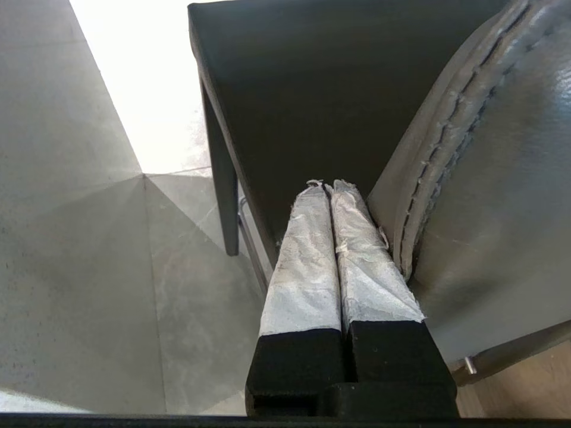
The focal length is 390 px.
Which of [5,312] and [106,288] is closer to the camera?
[5,312]

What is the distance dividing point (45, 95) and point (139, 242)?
36.0cm

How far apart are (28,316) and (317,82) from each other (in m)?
0.351

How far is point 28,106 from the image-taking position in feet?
1.602

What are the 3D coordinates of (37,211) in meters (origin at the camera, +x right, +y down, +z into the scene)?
(-0.281, -0.002, 0.442)

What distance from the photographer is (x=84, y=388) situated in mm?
453

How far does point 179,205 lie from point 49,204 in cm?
47.6

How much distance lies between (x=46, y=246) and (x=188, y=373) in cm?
42.7

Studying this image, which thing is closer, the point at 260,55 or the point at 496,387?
the point at 260,55

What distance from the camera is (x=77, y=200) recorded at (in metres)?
0.585

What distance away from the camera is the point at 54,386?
0.387 metres

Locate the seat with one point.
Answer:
(329, 89)

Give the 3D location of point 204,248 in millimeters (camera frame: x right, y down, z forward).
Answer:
(-186, 79, 903)

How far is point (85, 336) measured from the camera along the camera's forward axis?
1.623 feet

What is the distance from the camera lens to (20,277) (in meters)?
0.372

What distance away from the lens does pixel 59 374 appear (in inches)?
15.94

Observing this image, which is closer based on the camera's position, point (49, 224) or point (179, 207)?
point (49, 224)

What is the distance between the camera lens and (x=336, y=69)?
36.5cm
